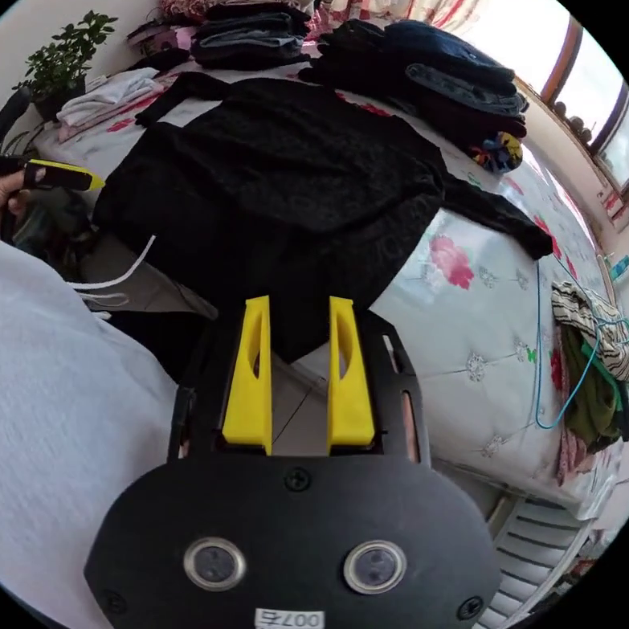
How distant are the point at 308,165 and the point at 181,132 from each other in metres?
0.29

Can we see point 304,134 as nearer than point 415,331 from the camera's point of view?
No

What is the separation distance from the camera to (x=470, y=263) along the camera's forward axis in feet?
1.04

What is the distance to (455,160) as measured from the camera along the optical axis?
0.45 meters

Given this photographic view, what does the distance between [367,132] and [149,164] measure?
1.482ft

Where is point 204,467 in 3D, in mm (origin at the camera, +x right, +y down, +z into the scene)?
(-26, 39, 45)

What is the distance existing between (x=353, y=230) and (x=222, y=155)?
10.20 inches

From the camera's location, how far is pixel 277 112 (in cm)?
37.0

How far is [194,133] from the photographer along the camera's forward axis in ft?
1.02

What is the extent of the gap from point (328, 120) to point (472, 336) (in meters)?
0.51

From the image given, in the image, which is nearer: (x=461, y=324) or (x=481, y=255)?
(x=461, y=324)

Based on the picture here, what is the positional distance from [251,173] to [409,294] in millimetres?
285

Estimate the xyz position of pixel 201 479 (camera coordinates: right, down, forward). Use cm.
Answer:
(-2.6, 4.1, 4.2)

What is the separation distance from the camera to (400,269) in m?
0.28

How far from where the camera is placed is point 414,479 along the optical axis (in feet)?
0.15

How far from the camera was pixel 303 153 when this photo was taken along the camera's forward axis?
1.086 ft

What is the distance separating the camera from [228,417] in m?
0.06

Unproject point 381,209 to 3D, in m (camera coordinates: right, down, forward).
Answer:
(0.103, -0.155, 0.309)

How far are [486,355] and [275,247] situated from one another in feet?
1.04

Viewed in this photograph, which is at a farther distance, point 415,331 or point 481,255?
point 481,255

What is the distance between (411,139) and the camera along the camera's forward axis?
0.41m
